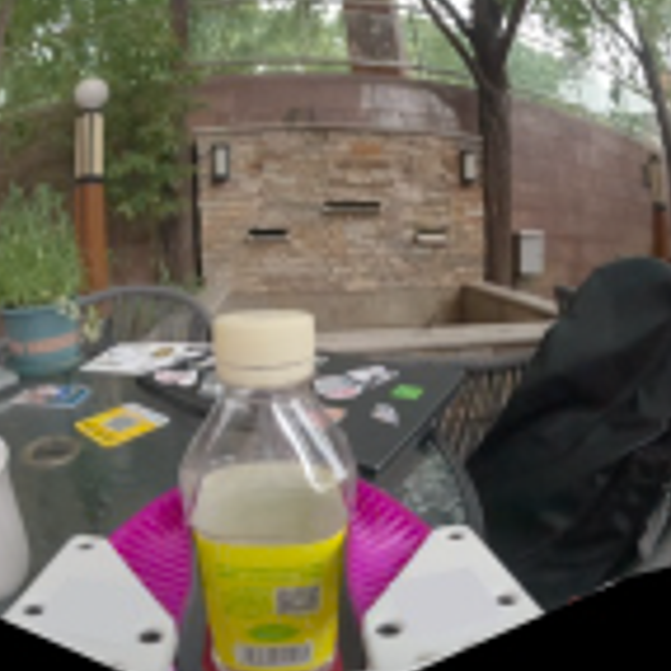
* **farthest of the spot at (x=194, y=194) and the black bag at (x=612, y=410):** The spot at (x=194, y=194).
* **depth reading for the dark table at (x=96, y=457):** 0.4 meters.
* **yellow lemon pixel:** Not found.
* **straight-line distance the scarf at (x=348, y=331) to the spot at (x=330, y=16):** No scarf in view.
